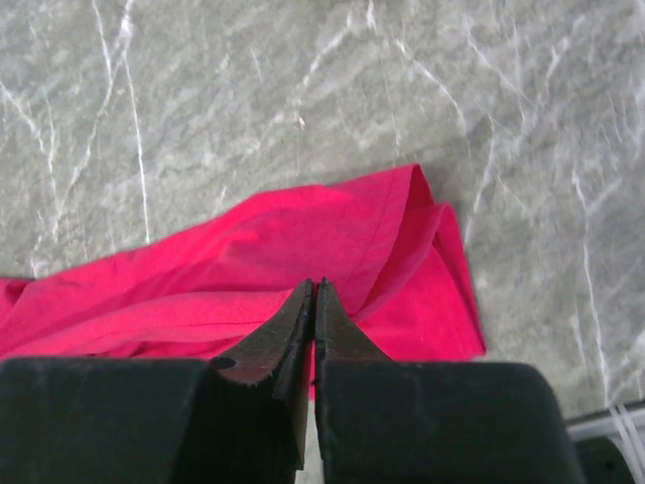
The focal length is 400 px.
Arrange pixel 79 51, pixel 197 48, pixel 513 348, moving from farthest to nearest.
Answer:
pixel 79 51 > pixel 197 48 > pixel 513 348

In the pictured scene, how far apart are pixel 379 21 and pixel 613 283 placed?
0.243 m

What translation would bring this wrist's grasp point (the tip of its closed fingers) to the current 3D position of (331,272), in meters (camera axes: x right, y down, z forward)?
(0.006, 0.005, 0.131)

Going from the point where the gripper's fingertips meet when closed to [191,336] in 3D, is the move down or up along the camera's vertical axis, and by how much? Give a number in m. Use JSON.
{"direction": "down", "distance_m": 0.054}

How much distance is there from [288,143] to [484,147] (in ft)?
0.478

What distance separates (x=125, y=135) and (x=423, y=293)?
293 millimetres

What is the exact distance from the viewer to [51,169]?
0.380 m

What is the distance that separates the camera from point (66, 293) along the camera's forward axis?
0.375 meters

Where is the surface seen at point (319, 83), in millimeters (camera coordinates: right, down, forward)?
(-8, -119, 301)

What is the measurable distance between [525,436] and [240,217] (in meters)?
0.305

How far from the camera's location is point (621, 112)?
250mm

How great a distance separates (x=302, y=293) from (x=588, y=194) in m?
0.229

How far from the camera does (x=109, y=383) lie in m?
0.032

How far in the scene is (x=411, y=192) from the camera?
279 millimetres

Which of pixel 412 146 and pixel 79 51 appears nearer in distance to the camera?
pixel 412 146

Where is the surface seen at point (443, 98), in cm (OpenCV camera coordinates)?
(8.0, -10.0, 27.8)

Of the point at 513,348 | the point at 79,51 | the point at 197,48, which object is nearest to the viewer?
the point at 513,348

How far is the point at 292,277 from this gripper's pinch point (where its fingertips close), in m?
0.145

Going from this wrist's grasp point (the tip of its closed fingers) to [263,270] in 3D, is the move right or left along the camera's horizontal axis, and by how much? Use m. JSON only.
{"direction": "left", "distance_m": 0.046}

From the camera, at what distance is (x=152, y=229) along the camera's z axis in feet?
1.165

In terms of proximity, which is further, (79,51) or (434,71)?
(79,51)

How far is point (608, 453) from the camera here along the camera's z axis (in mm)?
265

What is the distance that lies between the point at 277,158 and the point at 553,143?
199mm

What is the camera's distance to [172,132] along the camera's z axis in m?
0.340

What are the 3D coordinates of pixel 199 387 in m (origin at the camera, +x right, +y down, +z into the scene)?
(-0.011, 0.012, 0.033)

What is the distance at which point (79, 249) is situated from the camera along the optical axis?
1.251 feet

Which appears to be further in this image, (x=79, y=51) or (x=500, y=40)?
(x=79, y=51)
